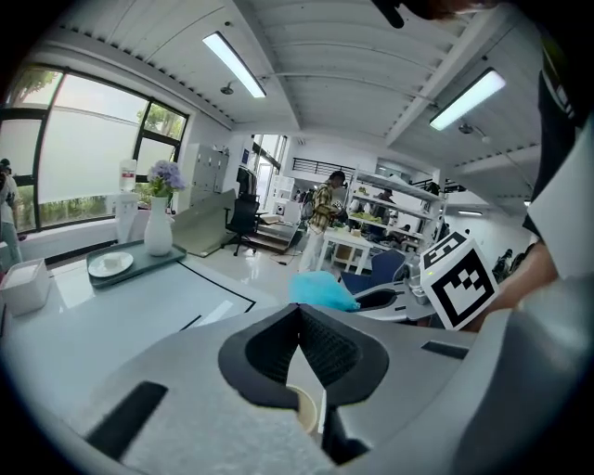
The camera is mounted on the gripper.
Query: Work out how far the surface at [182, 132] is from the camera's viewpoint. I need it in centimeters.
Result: 207.4 cm
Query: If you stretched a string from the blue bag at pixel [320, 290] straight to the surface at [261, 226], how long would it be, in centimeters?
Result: 338.0 cm
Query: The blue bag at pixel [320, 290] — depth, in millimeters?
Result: 171 mm
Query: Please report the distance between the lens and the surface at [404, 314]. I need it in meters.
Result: 0.109 m
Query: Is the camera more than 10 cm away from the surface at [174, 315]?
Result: Yes
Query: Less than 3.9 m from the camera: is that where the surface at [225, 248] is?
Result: Yes
